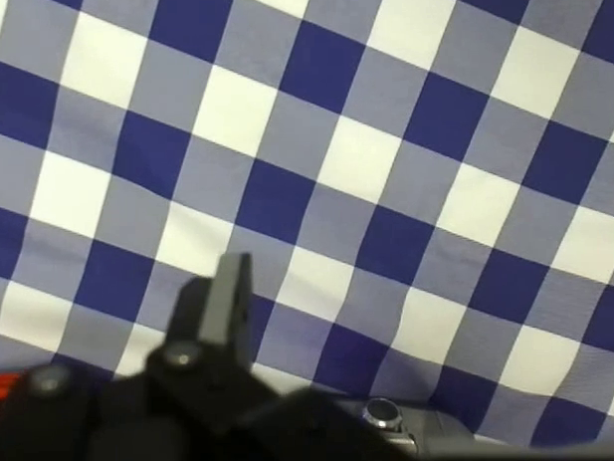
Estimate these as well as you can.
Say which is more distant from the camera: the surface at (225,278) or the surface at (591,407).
surface at (591,407)
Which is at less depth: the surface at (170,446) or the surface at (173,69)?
surface at (170,446)
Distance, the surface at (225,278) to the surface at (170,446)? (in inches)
1.5
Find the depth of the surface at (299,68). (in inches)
16.9
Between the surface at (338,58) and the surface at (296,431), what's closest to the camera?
surface at (296,431)
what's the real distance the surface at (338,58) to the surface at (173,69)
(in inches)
3.8
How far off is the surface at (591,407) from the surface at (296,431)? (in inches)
18.8
